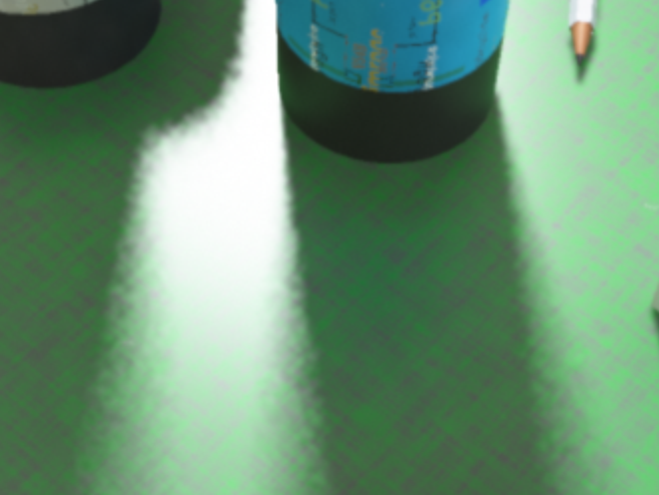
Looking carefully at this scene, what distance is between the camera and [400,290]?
522mm

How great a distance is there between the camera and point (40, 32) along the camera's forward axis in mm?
554

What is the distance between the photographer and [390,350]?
506mm

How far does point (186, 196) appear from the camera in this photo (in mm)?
547
